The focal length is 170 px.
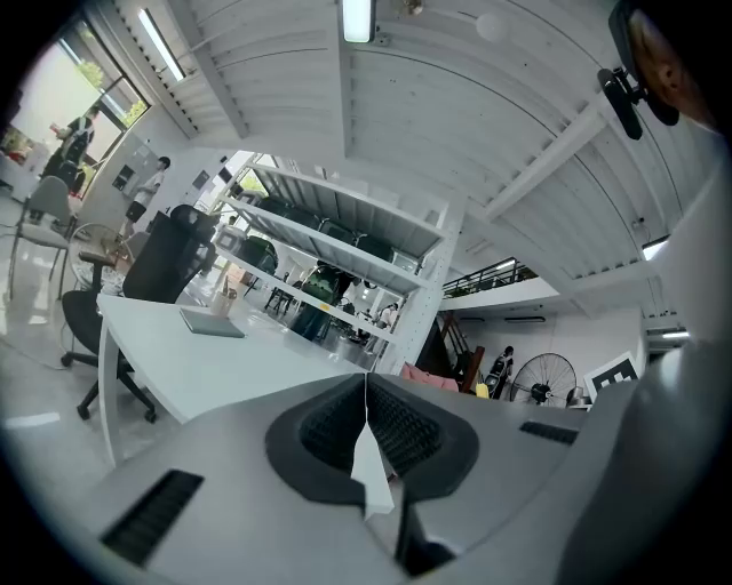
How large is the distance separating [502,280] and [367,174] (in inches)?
210.79

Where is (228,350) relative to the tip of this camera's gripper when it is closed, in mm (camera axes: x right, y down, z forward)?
(-503, 155, 388)

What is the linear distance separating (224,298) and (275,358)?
15.58 inches

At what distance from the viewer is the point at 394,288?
195.0 cm

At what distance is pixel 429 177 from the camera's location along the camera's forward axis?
2.209m

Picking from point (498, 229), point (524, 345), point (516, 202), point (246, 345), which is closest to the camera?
point (246, 345)

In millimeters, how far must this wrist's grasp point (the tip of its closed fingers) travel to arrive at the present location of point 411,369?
1738

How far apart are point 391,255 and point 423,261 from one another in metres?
0.714

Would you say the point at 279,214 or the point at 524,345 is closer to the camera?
the point at 279,214

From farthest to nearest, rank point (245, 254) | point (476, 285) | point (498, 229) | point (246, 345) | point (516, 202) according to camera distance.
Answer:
point (476, 285), point (498, 229), point (516, 202), point (245, 254), point (246, 345)

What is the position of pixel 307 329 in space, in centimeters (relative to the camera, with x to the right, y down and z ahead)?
(-78.6, 49.2, 212.5)

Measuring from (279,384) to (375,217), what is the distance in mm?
1594

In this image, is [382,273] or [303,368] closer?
[303,368]

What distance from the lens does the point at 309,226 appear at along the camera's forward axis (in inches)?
58.34

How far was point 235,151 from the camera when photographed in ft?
12.260

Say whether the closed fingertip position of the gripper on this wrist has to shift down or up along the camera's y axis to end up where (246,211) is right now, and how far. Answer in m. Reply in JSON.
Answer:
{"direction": "up", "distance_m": 0.821}

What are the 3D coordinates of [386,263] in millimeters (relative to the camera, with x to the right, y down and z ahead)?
(135, -216, 1317)

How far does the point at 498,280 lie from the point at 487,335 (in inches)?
83.65

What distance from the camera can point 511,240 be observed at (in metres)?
2.186

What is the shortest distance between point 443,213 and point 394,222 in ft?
3.651

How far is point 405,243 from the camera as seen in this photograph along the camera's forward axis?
1.879 m

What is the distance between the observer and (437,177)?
214.3 centimetres

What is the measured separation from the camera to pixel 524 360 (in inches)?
149.36

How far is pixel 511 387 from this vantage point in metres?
3.676

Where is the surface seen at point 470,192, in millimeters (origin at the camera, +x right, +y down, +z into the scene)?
(1472, -1430, 2094)

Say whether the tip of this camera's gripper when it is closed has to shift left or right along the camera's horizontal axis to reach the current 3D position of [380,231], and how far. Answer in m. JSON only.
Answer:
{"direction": "right", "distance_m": 0.122}

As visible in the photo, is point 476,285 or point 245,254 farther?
point 476,285
